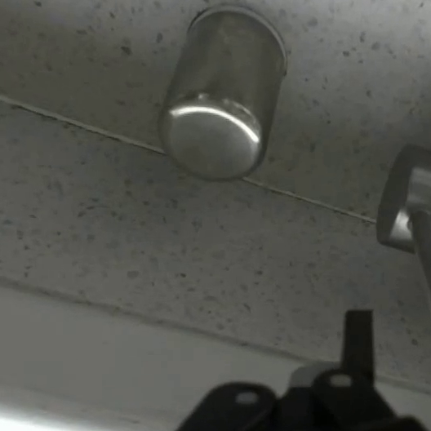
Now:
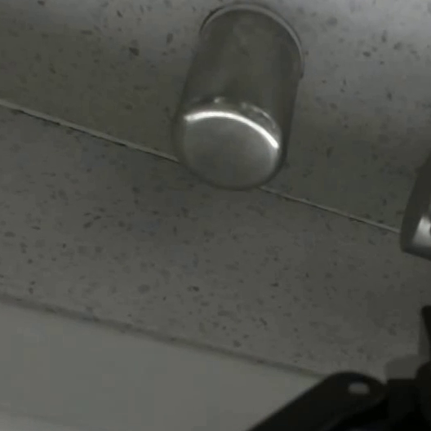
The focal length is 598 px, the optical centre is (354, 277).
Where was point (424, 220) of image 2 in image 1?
[401, 214]
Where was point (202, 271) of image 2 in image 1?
[189, 259]
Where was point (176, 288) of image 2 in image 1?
[164, 274]
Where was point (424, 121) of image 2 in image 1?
[402, 117]
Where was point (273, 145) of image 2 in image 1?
[254, 139]
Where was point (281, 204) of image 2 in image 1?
[267, 196]
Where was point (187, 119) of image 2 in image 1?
[172, 114]
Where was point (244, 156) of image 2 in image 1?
[226, 149]
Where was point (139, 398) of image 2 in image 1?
[125, 374]
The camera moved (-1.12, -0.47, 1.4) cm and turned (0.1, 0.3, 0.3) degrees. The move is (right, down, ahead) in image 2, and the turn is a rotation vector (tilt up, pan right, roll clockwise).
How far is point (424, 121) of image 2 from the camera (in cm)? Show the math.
Same point in image 1: (402, 117)
Lens distortion: small
Corrected for the turn = (402, 117) rotated by (-0.1, -0.3, -0.3) degrees = (398, 118)
Parallax in x = 398 - 424 = -26 px
Pixels from centre = 398 - 354 = 44 px
Depth = (focal length * move right - pixels from centre * move ahead) / parallax = (598 * (-1.12) - 44 * 1.4) / (-26) = (-669.76 - 61.6) / (-26) = -731.36 / (-26) = 28.1 cm
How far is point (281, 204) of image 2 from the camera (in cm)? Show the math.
Same point in image 1: (267, 196)
Lens distortion: small
Corrected for the turn = (267, 196) rotated by (-0.1, -0.3, -0.3) degrees = (263, 197)
Parallax in x = 263 - 281 = -18 px
Pixels from centre = 263 - 354 = -91 px
Depth = (focal length * move right - pixels from centre * move ahead) / parallax = (598 * (-1.12) - (-91) * 1.4) / (-18) = (-669.76 - (-127.4)) / (-18) = -542.36 / (-18) = 30.1 cm
